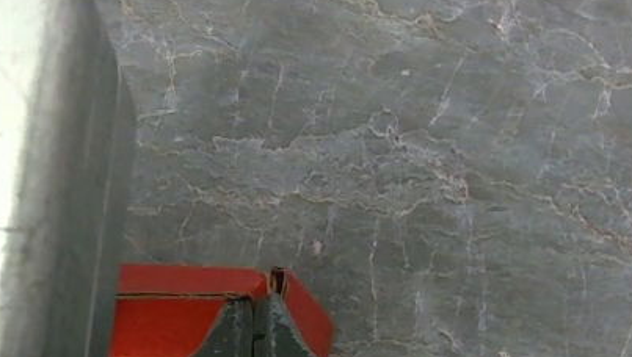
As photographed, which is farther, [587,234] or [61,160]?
[587,234]

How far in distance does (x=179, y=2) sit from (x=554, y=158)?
0.161 meters

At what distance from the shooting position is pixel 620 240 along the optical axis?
0.757ft

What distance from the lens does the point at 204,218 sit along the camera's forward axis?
0.253m

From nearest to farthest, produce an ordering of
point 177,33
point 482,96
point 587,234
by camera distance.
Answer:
point 587,234 → point 482,96 → point 177,33

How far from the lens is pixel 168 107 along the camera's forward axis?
271 millimetres

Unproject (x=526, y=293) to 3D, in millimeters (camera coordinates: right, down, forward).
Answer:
(69, 39, 229)

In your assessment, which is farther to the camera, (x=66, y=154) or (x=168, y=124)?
(x=168, y=124)

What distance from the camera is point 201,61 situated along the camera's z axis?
10.86 inches

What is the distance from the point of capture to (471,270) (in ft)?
0.767

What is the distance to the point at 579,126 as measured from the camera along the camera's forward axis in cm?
24.6

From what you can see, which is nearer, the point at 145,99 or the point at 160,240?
the point at 160,240

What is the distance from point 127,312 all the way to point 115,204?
3.98 inches

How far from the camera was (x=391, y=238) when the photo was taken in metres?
0.241

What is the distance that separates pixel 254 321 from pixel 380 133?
14.1 centimetres

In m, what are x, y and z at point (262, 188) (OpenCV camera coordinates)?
(-0.020, 0.004, 0.254)

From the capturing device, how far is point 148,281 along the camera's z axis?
159 millimetres

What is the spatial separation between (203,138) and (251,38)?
1.81 inches

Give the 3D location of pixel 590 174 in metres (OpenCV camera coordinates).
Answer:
(0.093, -0.001, 0.239)

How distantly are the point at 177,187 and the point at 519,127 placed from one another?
0.418ft

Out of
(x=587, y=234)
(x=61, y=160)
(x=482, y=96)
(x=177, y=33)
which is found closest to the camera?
(x=61, y=160)

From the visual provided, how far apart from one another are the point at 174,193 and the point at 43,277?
0.215 metres

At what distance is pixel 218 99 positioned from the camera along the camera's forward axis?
269 mm
